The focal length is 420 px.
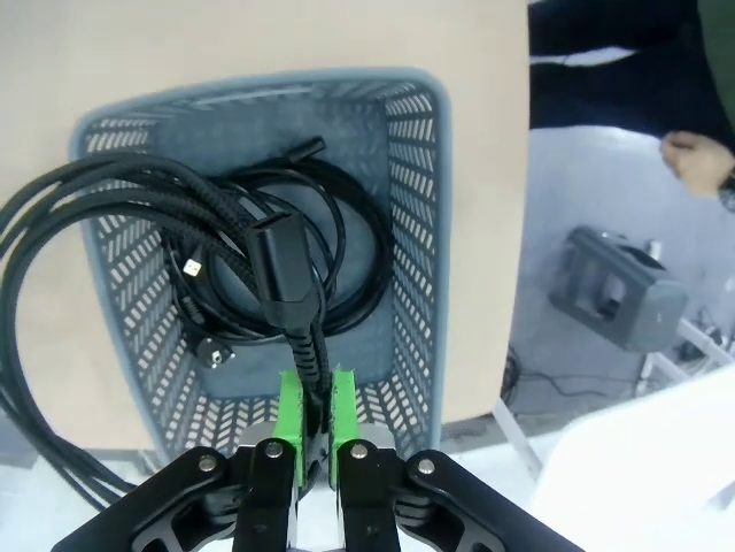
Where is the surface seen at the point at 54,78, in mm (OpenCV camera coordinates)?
(-279, -184, 261)

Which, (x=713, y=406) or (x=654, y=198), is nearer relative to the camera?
(x=713, y=406)

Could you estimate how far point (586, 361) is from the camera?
5.478ft

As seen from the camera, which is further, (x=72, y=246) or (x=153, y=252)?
(x=72, y=246)

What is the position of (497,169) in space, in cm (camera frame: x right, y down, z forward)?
(12.1, -10.8, 36.5)

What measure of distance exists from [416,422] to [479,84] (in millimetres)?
303

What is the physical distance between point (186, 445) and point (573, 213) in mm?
1437

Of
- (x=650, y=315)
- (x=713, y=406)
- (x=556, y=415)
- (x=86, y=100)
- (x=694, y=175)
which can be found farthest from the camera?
(x=556, y=415)

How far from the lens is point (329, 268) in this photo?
361mm

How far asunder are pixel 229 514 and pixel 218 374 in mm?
323

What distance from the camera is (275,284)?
0.111m

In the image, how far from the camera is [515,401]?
169.0 centimetres

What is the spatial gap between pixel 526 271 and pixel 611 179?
48.9 cm

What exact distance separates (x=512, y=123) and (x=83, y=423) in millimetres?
575

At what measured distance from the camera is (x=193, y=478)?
0.283 feet

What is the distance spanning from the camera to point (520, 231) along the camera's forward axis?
39.4cm

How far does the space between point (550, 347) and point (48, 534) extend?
224.7cm

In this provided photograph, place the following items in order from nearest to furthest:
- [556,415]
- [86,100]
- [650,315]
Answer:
[86,100] < [650,315] < [556,415]

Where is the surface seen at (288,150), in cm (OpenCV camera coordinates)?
(-6.5, -11.1, 32.4)

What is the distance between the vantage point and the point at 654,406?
0.548 metres

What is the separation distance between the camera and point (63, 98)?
0.270m

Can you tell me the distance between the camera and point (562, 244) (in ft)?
4.624

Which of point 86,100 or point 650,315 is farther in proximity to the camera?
point 650,315
